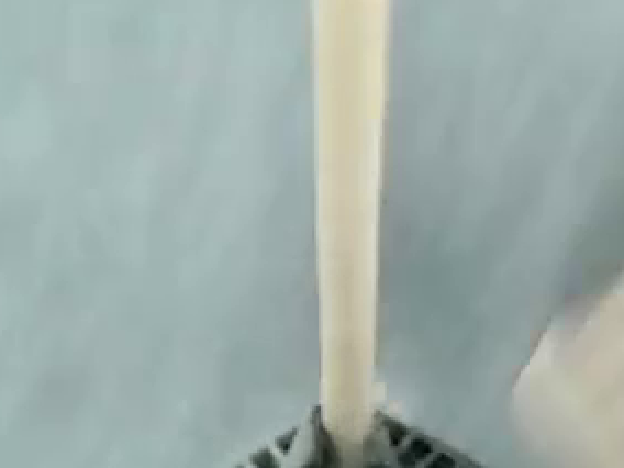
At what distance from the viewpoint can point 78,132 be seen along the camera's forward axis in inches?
11.55

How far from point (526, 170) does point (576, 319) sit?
0.169 feet

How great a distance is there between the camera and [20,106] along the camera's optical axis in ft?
0.95

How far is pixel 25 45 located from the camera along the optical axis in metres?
0.29

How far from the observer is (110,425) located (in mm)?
290

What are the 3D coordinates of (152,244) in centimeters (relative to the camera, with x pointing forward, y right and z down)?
(29.5, -4.6, 0.3)

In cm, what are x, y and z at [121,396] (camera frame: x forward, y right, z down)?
(29.1, -5.4, 4.6)

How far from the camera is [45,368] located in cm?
28.8

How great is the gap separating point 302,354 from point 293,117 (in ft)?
0.24

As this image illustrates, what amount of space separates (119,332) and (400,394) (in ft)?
0.28

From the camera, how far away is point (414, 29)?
0.32 m

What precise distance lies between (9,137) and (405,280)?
0.12 meters

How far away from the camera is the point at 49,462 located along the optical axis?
0.29 meters

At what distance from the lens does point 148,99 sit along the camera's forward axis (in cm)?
29.8

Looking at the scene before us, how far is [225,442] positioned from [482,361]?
8.3 cm

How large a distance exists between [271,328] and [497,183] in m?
0.09

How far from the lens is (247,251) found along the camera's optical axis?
30.0 cm

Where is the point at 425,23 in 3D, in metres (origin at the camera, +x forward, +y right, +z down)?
(0.317, 0.036, -0.067)
